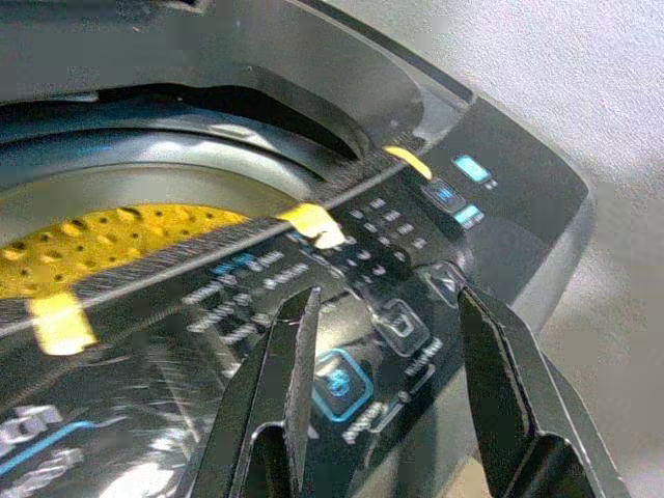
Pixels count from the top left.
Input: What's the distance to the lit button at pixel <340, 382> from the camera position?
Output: Roughly 12.0 cm.
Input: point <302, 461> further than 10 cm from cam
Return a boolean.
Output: False
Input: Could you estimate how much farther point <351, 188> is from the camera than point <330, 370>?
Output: Roughly 5.8 cm.
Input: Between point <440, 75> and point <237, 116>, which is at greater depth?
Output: Point <237, 116>.
